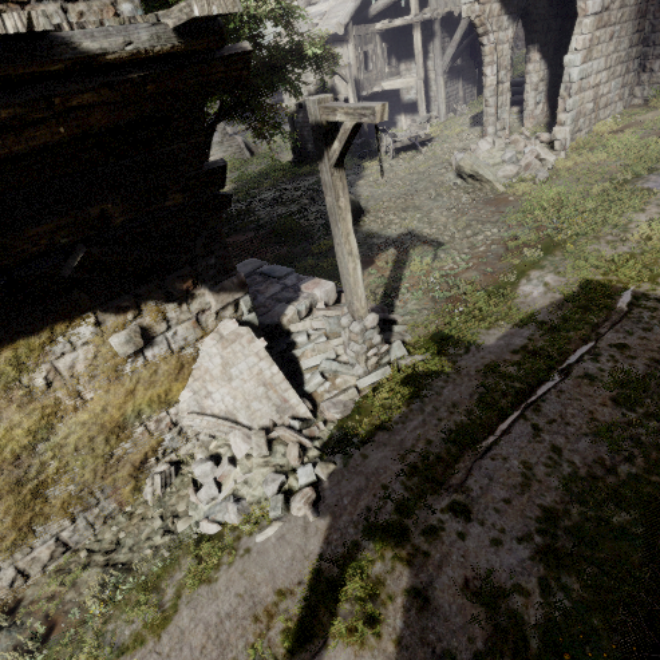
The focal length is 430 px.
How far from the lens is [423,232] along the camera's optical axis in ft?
42.1

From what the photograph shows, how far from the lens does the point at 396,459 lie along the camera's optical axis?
6.47 meters

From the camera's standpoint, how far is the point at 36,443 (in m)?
6.25

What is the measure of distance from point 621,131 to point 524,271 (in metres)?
9.55

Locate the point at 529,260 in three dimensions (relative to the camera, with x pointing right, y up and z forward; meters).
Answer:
(4.82, 1.68, 9.99)

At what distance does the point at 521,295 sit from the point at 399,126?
22691 mm

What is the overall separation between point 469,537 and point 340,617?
1.82 meters

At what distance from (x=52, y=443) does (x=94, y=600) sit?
2.24m

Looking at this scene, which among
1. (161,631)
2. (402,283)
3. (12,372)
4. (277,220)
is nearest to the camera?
(161,631)

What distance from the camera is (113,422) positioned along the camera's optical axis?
687cm

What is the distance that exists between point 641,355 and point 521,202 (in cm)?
724

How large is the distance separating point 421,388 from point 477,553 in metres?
2.98

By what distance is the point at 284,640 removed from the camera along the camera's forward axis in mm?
4915

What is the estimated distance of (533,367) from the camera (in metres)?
7.12

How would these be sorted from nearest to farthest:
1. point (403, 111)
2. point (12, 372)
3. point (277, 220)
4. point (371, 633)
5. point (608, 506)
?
point (371, 633) < point (608, 506) < point (12, 372) < point (277, 220) < point (403, 111)

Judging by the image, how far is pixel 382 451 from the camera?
6.65 m

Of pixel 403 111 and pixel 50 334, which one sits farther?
pixel 403 111

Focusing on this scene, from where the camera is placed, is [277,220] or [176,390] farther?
[277,220]

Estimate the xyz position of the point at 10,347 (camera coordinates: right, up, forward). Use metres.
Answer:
(-3.99, -0.23, 5.75)

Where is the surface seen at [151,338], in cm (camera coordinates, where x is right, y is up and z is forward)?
(-274, -13, 693)

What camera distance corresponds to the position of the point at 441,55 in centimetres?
2437

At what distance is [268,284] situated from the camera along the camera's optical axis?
10.5m

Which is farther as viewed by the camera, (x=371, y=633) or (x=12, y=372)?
(x=12, y=372)
